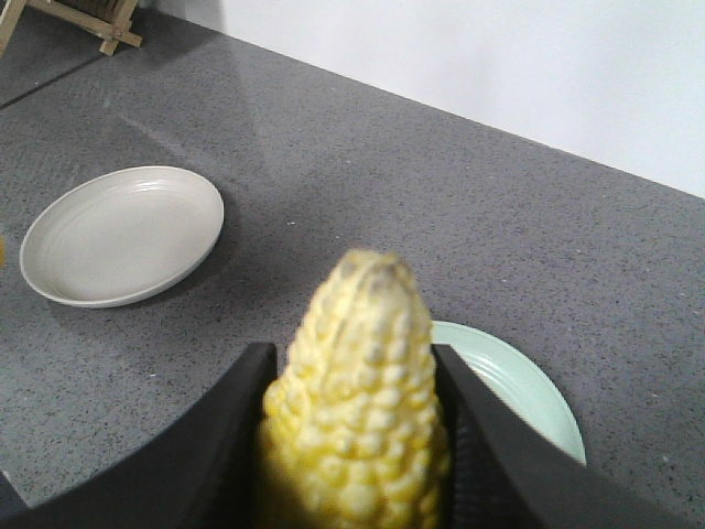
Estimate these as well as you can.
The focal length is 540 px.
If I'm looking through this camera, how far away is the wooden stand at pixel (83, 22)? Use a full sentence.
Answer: The estimated depth of the wooden stand at pixel (83, 22) from the camera is 32.3in.
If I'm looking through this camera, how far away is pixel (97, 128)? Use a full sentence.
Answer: The estimated depth of pixel (97, 128) from the camera is 28.8in.
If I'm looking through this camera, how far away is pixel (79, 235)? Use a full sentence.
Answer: The estimated depth of pixel (79, 235) from the camera is 22.5in.
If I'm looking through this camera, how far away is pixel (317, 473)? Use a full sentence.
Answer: The estimated depth of pixel (317, 473) from the camera is 3.2in.
